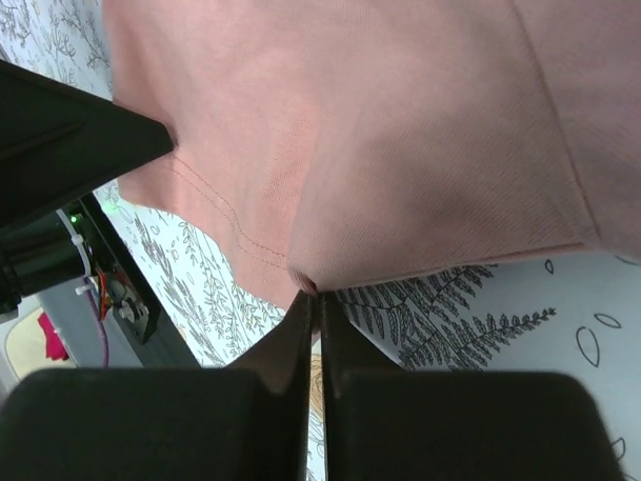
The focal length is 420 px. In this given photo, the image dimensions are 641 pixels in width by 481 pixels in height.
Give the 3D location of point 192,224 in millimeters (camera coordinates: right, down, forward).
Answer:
(-65, -8, 210)

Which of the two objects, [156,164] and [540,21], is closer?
[540,21]

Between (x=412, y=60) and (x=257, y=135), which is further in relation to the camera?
(x=257, y=135)

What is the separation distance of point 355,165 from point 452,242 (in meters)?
0.033

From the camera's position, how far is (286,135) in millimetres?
135

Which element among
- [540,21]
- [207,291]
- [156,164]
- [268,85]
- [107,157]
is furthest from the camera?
[207,291]

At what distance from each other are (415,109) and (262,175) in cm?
6.7

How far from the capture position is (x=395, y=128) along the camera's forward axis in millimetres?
102

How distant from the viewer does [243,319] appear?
0.674 feet

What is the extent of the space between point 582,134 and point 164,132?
6.16 inches

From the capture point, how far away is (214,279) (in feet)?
0.701

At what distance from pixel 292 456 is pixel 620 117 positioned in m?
0.080

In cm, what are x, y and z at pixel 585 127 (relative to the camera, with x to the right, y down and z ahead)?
(5.0, -2.1, 7.7)

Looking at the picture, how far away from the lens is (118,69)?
18.0cm

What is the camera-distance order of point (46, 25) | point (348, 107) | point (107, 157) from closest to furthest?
point (348, 107), point (107, 157), point (46, 25)

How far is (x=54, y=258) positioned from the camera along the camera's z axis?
1.002ft

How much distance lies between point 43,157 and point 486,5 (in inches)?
5.95

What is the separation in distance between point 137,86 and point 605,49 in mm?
173

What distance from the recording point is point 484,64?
3.31 inches

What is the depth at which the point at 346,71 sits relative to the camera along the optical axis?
11.2cm

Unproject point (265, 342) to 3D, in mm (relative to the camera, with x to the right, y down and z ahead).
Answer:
(-12, 23, 94)

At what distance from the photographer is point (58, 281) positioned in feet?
1.042

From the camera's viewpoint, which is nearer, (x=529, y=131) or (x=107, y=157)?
(x=529, y=131)
